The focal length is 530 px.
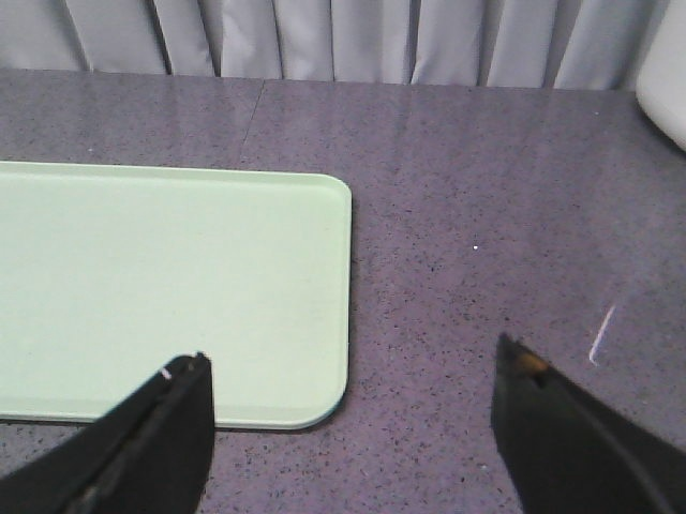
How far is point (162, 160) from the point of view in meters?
0.54

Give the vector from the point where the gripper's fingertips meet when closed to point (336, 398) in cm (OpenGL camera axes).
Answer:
(-0.5, -6.2, -20.5)

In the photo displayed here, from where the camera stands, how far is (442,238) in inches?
18.04

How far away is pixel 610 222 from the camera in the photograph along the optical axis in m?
0.48

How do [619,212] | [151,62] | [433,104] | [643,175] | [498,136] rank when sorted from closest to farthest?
[619,212] < [643,175] < [498,136] < [433,104] < [151,62]

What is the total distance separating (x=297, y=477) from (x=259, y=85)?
519mm

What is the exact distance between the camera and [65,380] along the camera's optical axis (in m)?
0.34

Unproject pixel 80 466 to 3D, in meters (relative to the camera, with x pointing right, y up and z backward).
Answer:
(-0.035, -0.030, -0.073)

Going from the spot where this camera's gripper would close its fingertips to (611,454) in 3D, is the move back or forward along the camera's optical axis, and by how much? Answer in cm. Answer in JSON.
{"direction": "back", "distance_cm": 4.5}

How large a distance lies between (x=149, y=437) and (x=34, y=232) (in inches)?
16.77

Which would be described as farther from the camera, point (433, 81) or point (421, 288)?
point (433, 81)

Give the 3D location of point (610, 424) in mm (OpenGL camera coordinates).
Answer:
(41, -27, -80)

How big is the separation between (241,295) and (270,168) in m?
0.18

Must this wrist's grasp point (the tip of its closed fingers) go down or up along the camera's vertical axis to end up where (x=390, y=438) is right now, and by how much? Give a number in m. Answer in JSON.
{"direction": "down", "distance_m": 0.084}

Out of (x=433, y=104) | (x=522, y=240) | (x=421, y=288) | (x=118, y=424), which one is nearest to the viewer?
(x=118, y=424)

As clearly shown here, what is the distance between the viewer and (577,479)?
0.257ft

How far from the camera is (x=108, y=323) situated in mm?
374

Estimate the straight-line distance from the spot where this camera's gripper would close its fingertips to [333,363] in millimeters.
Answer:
240

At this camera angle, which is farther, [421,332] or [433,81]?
[433,81]

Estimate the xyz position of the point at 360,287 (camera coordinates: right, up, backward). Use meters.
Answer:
(0.016, -0.033, -0.410)

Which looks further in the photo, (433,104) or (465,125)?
(433,104)

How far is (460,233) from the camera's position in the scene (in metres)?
0.46

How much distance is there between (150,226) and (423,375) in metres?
0.26

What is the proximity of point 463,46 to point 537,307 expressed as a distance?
397 mm

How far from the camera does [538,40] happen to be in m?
0.66

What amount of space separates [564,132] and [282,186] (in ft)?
1.10

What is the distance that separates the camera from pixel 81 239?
0.44 metres
